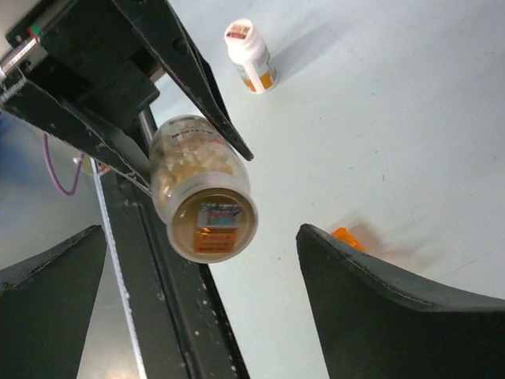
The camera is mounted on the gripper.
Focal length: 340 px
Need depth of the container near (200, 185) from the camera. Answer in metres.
0.137 metres
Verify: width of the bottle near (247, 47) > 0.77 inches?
yes
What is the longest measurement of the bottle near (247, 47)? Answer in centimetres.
10.8 centimetres
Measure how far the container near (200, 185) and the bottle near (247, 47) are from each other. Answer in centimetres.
34.8 centimetres
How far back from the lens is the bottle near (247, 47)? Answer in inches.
16.9 inches
